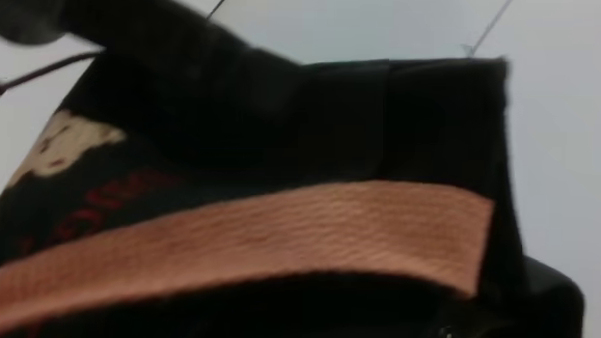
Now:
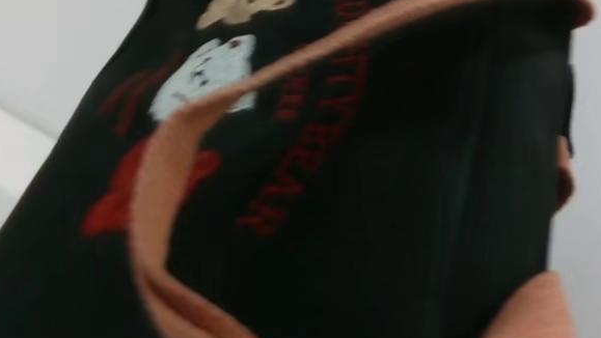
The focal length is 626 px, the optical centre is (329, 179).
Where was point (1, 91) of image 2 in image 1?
out of view
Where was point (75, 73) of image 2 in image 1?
out of view
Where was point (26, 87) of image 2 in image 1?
out of view
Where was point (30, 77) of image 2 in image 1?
out of view
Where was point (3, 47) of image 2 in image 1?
out of view
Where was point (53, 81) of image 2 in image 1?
out of view
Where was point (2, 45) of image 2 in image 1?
out of view
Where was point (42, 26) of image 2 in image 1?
out of view
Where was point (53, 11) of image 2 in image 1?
out of view
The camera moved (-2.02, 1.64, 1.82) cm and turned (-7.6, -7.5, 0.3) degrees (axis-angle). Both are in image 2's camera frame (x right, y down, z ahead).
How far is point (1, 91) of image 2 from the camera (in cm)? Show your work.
Match in image 1: out of view, so can't triangulate
Estimated depth ≈ 74.6 cm
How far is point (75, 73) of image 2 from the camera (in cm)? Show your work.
Match in image 1: out of view, so can't triangulate
Estimated depth ≈ 78.7 cm
